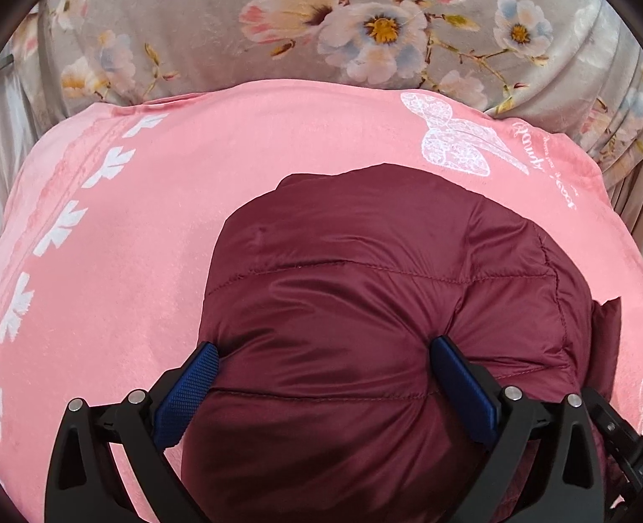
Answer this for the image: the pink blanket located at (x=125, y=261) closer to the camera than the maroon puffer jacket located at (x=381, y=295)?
no
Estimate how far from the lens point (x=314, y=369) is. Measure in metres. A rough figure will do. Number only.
0.09
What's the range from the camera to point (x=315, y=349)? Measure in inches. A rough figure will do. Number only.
4
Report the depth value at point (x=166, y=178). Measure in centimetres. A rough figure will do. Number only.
29
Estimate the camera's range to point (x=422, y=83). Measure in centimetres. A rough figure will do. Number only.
43
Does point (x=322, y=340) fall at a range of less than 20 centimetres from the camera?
yes
